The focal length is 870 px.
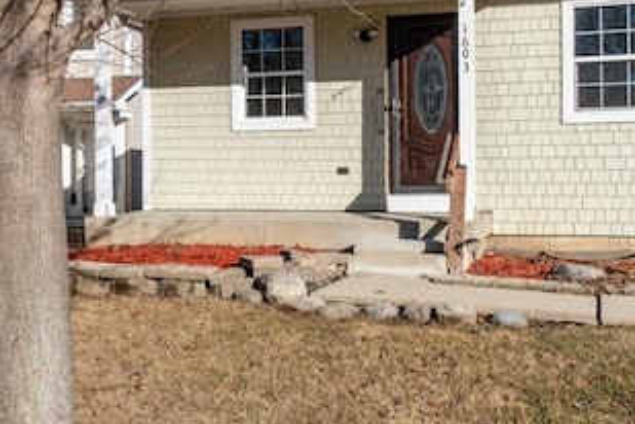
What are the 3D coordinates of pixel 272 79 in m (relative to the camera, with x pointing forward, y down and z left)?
(10.34, -1.59, 0.54)

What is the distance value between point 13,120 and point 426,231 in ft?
19.7

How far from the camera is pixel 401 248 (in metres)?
8.34

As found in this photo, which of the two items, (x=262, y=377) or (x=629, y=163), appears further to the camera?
(x=629, y=163)

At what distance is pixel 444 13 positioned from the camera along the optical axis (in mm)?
9687

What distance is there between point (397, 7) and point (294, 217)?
2.66m

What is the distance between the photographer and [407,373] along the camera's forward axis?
522cm

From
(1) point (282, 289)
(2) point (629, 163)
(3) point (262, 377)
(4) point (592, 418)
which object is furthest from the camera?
(2) point (629, 163)

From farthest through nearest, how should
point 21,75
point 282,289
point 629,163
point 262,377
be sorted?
point 629,163, point 282,289, point 262,377, point 21,75

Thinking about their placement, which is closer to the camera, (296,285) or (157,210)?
(296,285)

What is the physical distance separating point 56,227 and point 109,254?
5.92 metres

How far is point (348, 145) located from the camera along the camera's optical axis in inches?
395

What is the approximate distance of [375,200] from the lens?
10001mm

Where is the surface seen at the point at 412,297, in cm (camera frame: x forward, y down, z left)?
(687, 66, -73)

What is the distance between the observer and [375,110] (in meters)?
9.93

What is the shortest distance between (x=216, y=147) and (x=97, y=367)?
5.18m

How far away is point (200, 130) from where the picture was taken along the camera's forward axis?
34.6ft

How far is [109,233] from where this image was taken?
958cm

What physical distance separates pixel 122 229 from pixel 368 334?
434cm

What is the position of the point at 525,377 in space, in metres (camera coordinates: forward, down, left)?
(5.07, 0.94, -1.18)

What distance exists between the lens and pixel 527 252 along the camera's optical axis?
9261 mm

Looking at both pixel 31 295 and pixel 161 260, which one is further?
pixel 161 260

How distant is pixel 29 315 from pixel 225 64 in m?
7.78
